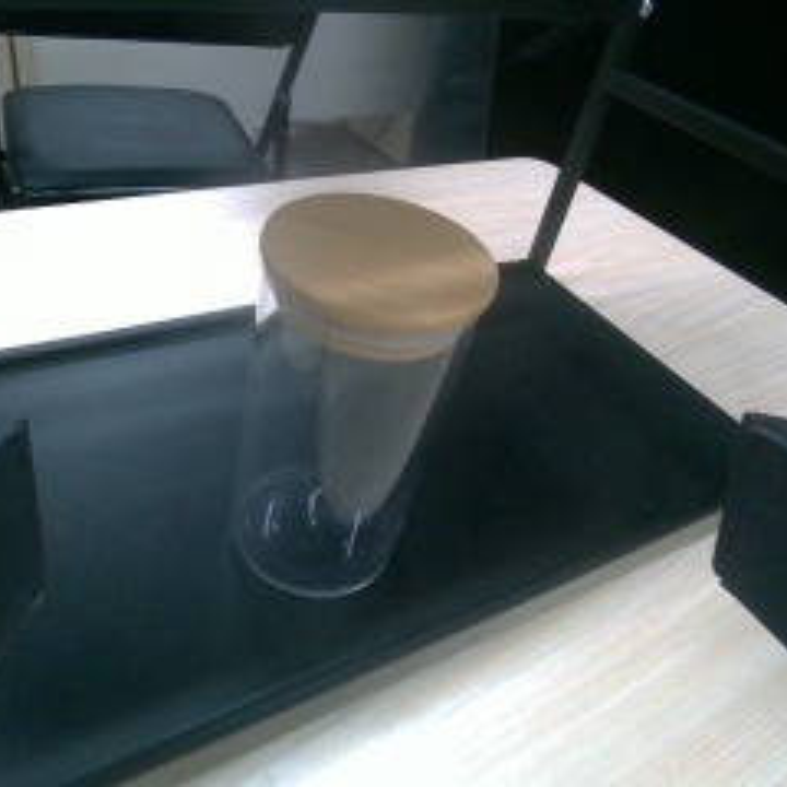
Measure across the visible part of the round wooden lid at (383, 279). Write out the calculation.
Actual size ≈ 6.2 cm
Opposite edges: (262, 249), (487, 305)
Apparent size = √((487 - 262)² + (305 - 249)²) = 232 px
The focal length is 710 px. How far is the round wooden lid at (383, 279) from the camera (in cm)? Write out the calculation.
Distance = focal length · actual size / apparent size = 710 · 6.2 / 232 = 19.0 cm
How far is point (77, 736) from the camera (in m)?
0.210
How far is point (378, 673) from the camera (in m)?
0.251
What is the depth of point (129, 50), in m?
1.467
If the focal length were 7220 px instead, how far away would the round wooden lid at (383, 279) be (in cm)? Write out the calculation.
Distance = focal length · actual size / apparent size = 7220 · 6.2 / 232 = 192.9 cm
